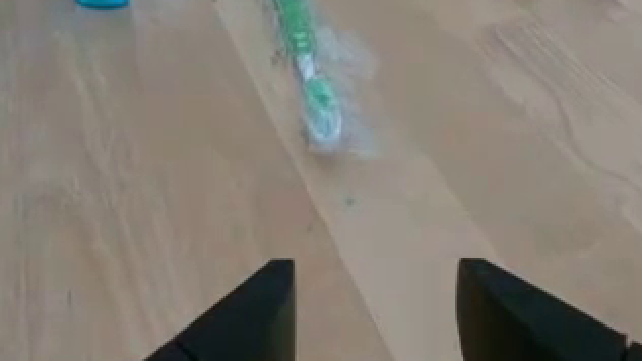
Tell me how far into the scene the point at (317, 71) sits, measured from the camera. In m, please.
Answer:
It's 0.278 meters away.
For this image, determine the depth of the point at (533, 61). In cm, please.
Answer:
That's 28.5 centimeters.
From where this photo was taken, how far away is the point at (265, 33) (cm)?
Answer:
About 30.4 centimeters from the camera.
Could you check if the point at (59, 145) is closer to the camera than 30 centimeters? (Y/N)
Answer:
Y
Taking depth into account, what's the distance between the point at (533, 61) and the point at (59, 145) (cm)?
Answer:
The distance is about 19.9 centimeters.
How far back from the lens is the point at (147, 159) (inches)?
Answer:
Around 9.5 inches.
